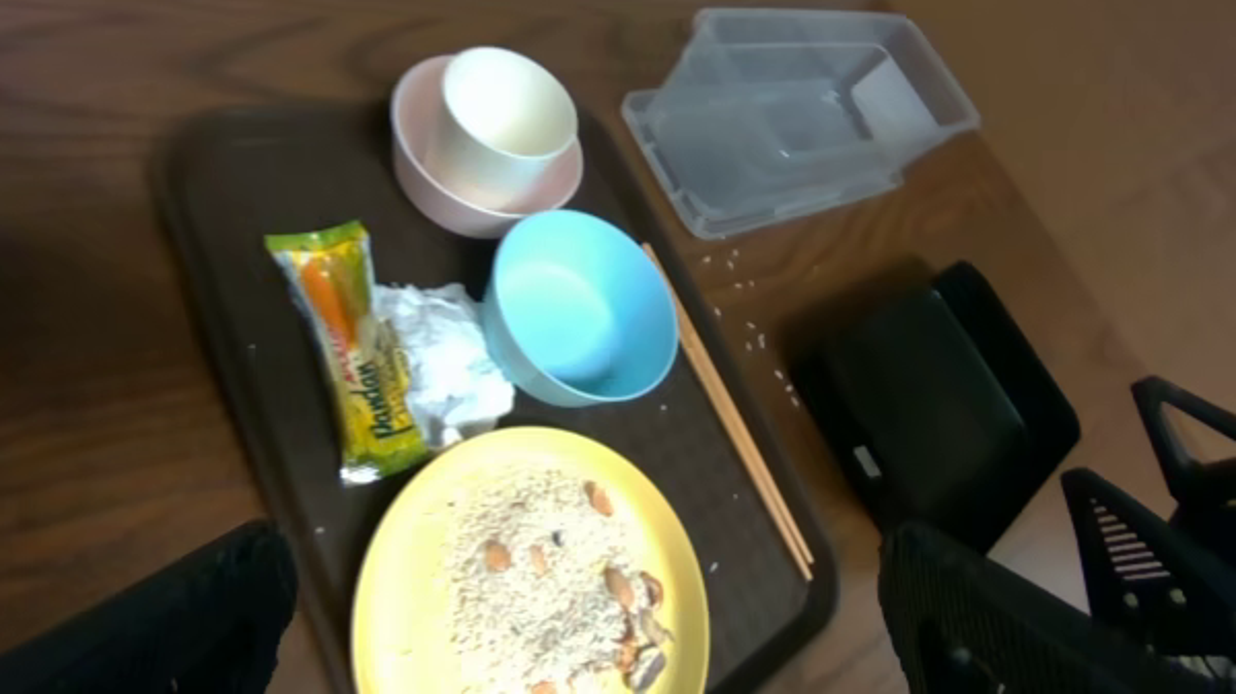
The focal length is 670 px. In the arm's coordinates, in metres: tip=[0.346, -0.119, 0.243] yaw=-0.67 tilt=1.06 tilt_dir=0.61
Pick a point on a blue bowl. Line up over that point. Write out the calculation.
Blue bowl: pixel (579, 316)
Where the gripper would land: (313, 660)
Offset right in the image ≈ 0.120 m
Offset up in the image ≈ 0.200 m
Image right, in the arm's axes = (cos(yaw), sin(yaw)) = (cos(-0.67), sin(-0.67)) = (0.784, -0.621)
Image up, in the arm's axes = (-sin(yaw), cos(yaw)) = (0.621, 0.784)
Move = offset right × image right + offset up × image up = 0.120 × (0.784, -0.621) + 0.200 × (0.621, 0.784) = (0.218, 0.082) m
New position = tip + move = (0.346, -0.119) + (0.218, 0.082) = (0.564, -0.037) m
Distance to move = √(0.218² + 0.082²) = 0.233 m
Lined up before the move (within 0.02 m)? 0.233 ≥ 0.02, so no
